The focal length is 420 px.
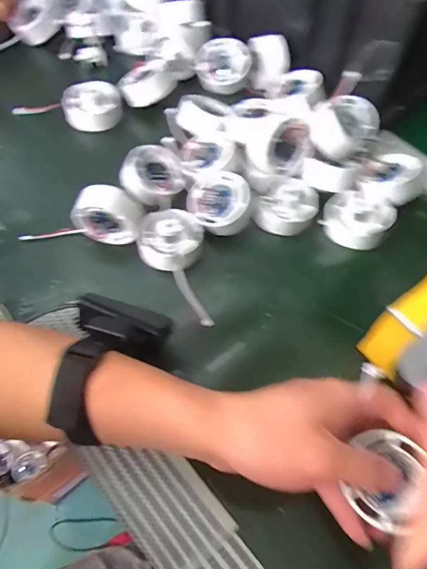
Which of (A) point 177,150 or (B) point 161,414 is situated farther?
(A) point 177,150

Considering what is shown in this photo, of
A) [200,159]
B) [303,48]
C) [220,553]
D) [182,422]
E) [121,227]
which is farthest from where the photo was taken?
[303,48]

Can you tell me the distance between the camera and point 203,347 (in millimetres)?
356

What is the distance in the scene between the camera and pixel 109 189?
0.377 meters

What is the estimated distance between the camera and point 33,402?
0.891 ft

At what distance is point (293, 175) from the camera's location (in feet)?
1.362

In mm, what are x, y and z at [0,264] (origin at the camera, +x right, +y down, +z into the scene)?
(-191, -18, 384)

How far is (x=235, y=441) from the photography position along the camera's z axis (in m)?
0.234

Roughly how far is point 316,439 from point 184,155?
31.2 centimetres

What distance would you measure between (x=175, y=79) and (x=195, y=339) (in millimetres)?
330

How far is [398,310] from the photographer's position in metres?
0.281

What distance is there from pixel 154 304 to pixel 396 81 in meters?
0.331

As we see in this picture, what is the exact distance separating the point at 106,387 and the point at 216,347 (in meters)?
0.121

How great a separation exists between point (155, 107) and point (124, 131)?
0.047m

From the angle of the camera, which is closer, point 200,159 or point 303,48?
point 200,159

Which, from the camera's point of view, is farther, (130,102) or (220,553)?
(130,102)

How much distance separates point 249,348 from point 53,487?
69.0 centimetres

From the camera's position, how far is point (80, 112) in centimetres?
48.7

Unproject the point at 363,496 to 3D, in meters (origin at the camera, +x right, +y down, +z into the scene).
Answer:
(0.090, 0.128, 0.252)

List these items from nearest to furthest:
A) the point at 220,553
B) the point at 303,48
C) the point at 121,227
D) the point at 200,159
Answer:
the point at 220,553
the point at 121,227
the point at 200,159
the point at 303,48

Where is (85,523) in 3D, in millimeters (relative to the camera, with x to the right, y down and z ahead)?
(-284, 533, 934)

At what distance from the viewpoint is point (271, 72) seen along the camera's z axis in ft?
1.653

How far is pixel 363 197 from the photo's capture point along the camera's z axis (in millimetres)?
401
